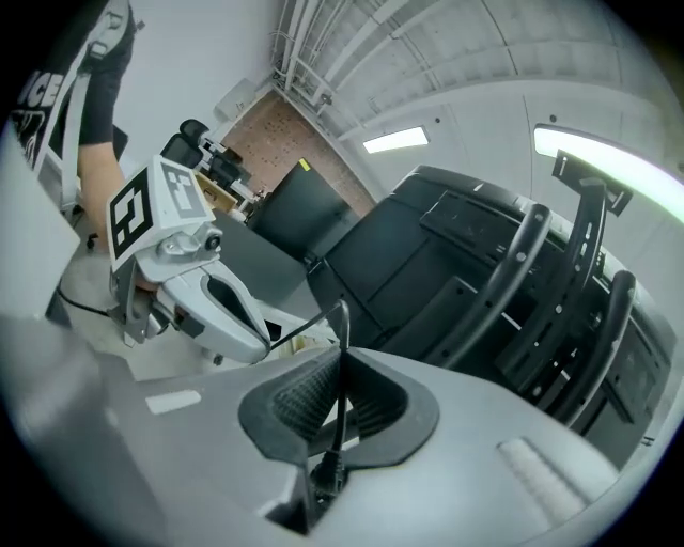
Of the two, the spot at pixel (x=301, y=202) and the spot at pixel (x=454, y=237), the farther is the spot at pixel (x=301, y=202).
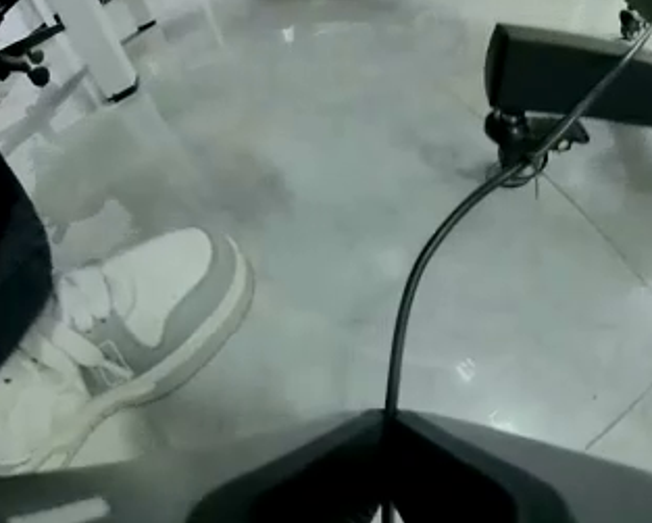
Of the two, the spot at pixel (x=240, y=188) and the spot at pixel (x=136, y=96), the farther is the spot at pixel (x=136, y=96).
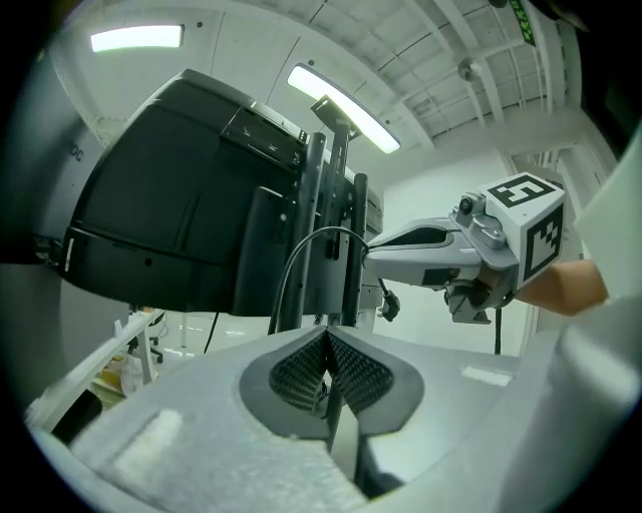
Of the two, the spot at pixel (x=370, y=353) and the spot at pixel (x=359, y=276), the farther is the spot at pixel (x=359, y=276).
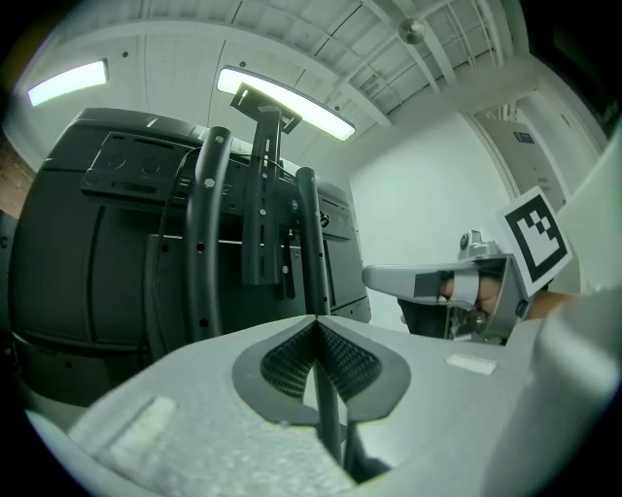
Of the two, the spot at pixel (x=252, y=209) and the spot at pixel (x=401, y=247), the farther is the spot at pixel (x=401, y=247).
